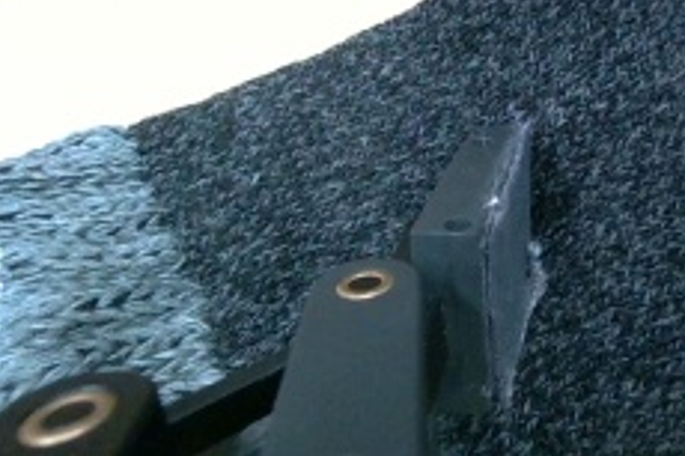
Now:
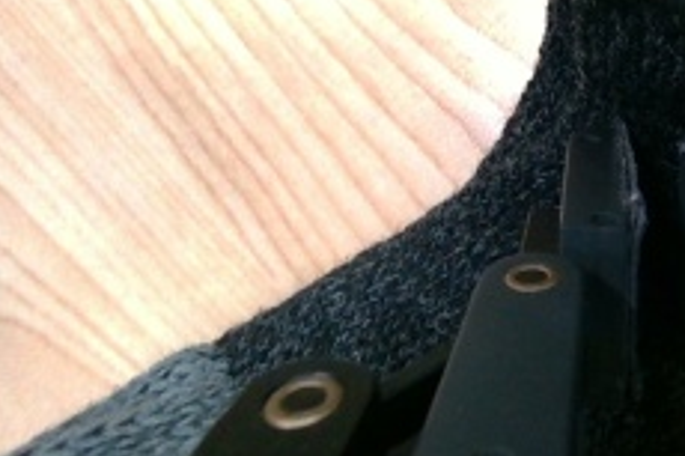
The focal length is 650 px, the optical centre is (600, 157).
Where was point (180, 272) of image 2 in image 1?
out of view
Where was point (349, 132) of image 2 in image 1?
out of view
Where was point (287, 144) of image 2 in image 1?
out of view
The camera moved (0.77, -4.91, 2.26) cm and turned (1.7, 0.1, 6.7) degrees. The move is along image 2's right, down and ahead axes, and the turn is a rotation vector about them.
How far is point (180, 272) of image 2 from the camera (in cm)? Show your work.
Match in image 1: out of view, so can't triangulate
Depth ≈ 12.4 cm
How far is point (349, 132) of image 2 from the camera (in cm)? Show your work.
Match in image 1: out of view, so can't triangulate
Depth ≈ 13.9 cm
